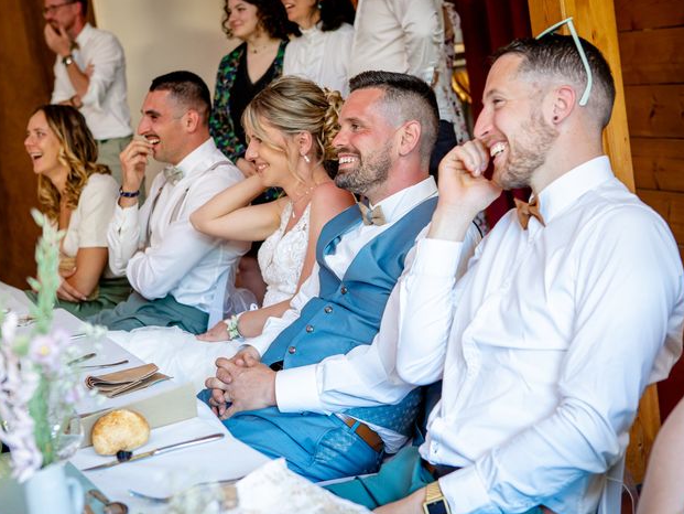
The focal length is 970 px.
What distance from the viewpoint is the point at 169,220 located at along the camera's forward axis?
144 inches

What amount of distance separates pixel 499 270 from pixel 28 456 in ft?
3.34

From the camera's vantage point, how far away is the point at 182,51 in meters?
6.38

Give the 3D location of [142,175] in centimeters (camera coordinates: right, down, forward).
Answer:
(-79, -32, 384)

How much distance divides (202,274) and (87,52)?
2.42 meters

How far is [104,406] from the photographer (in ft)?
6.42

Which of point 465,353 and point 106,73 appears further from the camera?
point 106,73

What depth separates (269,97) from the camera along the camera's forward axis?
10.1ft

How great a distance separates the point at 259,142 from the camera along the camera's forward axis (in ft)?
10.2

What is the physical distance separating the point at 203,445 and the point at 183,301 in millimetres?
1814

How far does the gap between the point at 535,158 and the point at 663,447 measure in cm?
62

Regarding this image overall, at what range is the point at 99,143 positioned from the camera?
548 cm

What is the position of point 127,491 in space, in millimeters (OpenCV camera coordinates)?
(-354, 386, 1599)

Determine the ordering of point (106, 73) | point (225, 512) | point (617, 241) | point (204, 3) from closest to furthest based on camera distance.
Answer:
point (225, 512), point (617, 241), point (106, 73), point (204, 3)

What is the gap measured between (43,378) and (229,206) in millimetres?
2053

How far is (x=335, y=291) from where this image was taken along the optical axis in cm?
264

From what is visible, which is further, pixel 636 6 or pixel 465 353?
pixel 636 6

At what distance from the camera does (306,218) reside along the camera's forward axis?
3002 mm

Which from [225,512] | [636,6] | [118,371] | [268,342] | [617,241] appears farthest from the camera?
[636,6]

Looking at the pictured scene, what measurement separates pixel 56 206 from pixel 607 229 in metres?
3.12

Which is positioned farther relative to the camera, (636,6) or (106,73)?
(106,73)

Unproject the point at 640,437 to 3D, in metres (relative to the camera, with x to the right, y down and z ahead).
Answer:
(0.78, 0.47, 2.53)

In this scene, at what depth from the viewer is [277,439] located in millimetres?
2271
